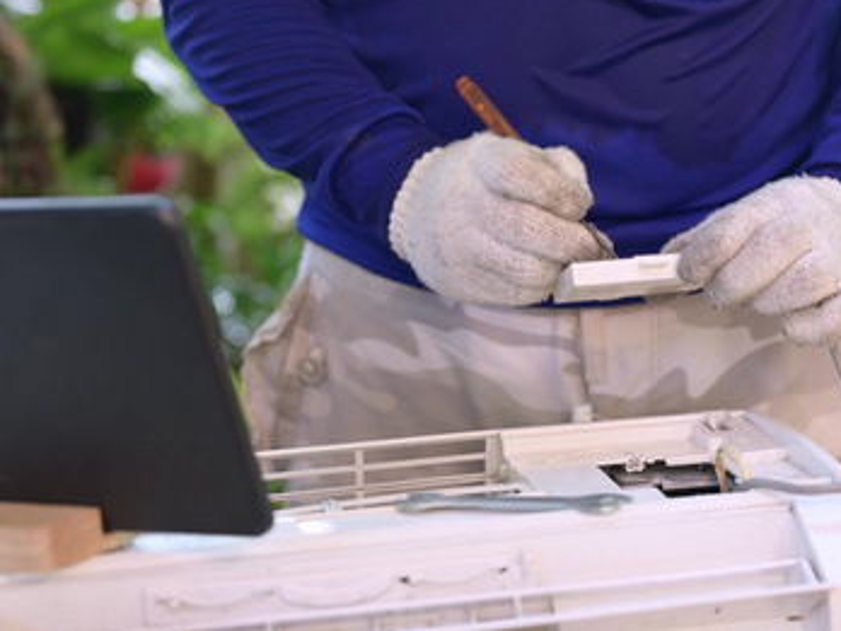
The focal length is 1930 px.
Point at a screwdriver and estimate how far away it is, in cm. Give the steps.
Pixel: (511, 131)
Edges: (460, 78), (615, 257)
Size in pixels = sqrt((615 - 460)^2 + (257 - 78)^2) = 237 px
Real size ≈ 15.5 cm
Depth = focal length * real size / size in pixels = 1930 * 15.5 / 237 = 126.2 cm
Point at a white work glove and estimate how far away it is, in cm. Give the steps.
Pixel: (494, 221)
Edges: (390, 223), (583, 216)
Size in pixels = sqrt((583 - 390)^2 + (223 - 216)^2) = 193 px
Real size ≈ 12.0 cm
Depth = focal length * real size / size in pixels = 1930 * 12.0 / 193 = 120.0 cm
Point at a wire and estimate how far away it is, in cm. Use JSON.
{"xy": [827, 489], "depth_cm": 105.7}
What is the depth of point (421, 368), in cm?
138.4
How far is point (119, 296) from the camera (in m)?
0.937
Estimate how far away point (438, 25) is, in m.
1.340
